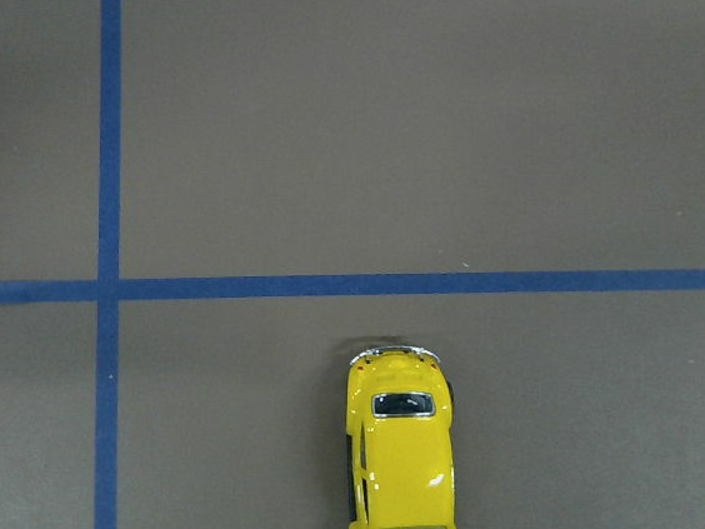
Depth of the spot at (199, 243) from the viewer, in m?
0.277

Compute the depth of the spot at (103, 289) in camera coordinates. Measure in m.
0.273

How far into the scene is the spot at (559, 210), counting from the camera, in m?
0.288

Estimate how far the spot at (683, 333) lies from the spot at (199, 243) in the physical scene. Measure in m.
0.240

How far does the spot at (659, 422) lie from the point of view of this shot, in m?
0.281

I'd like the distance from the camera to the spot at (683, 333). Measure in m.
0.286

